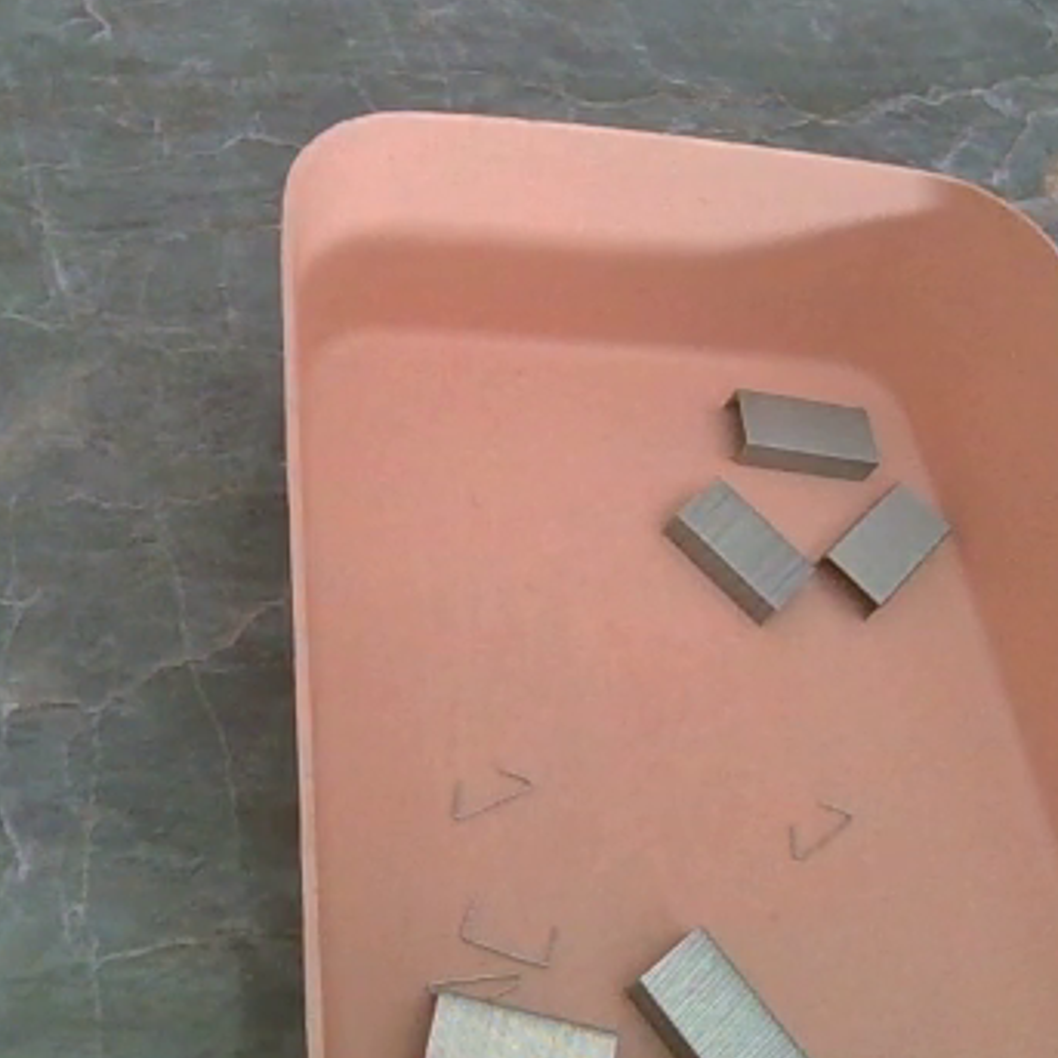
The longest measurement of the small grey metal staples @ [738, 550] is around 0.02 m.
The image puts the small grey metal staples @ [738, 550] at a depth of 0.20 m.
